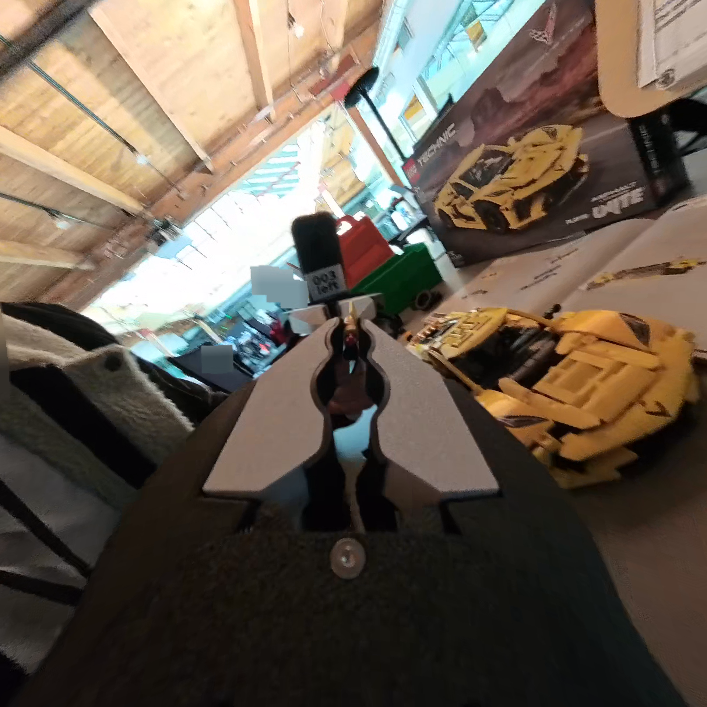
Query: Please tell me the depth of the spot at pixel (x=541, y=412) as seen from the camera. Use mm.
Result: 184
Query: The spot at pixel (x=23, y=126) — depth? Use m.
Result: 2.640
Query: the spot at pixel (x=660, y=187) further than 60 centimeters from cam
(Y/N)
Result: N
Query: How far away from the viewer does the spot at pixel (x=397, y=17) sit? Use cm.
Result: 356.6
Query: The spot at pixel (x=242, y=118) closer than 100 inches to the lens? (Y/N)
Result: N
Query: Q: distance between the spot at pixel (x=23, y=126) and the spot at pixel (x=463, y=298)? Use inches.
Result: 167.1
